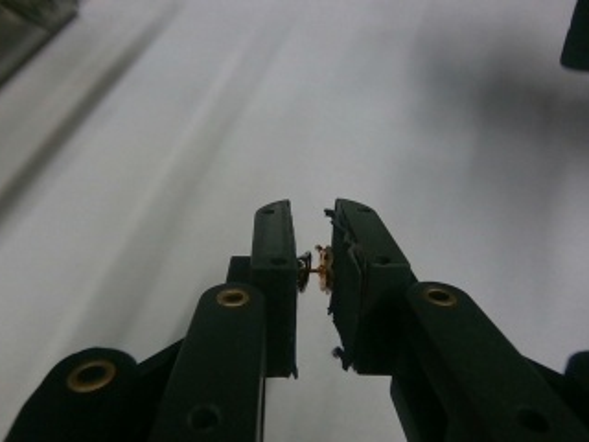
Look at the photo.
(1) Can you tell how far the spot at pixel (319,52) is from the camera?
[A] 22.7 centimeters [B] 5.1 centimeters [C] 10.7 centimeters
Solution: A
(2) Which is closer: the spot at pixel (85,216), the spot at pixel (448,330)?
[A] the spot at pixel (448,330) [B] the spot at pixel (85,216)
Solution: A
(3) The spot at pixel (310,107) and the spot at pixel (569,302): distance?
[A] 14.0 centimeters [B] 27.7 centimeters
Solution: A
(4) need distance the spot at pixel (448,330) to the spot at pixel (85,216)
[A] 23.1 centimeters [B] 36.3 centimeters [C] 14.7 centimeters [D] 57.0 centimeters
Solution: C
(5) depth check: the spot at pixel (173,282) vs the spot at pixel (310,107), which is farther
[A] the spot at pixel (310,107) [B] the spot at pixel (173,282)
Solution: A
